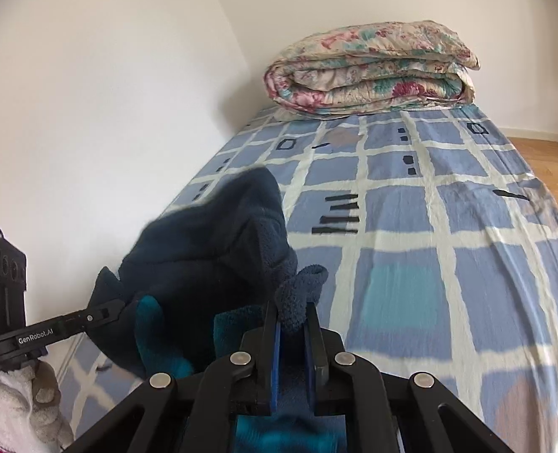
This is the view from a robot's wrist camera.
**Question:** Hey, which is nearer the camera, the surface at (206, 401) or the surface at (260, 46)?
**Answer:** The surface at (206, 401).

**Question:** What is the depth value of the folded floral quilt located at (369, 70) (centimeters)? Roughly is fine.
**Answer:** 68cm.

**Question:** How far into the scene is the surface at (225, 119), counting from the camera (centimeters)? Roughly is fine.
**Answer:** 111cm.

